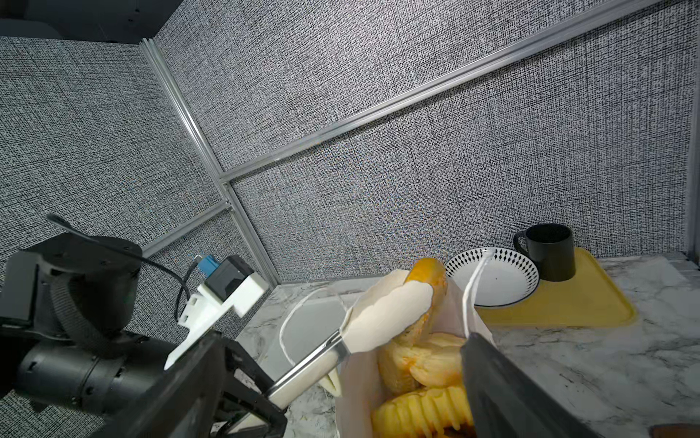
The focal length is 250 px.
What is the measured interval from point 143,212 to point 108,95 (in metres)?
0.334

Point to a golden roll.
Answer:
(426, 273)

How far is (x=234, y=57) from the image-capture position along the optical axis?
0.743m

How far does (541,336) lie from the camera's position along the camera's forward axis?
18.75 inches

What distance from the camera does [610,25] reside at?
438 mm

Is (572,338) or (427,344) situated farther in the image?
(572,338)

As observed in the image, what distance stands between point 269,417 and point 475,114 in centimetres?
64.9

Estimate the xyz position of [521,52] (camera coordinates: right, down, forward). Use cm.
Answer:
(35.5, -29.3, 47.9)

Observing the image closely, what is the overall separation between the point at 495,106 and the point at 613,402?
1.719ft

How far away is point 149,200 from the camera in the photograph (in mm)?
767

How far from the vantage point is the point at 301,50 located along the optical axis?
2.155ft

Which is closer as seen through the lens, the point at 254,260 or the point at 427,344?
the point at 427,344

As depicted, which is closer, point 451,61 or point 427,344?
point 427,344

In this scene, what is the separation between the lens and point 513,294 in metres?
0.569

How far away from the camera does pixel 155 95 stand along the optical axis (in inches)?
32.71

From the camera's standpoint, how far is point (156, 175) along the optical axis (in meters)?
0.793

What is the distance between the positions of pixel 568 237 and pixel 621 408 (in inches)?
11.35

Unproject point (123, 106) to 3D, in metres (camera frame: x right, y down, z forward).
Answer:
(-0.667, -0.303, 0.747)
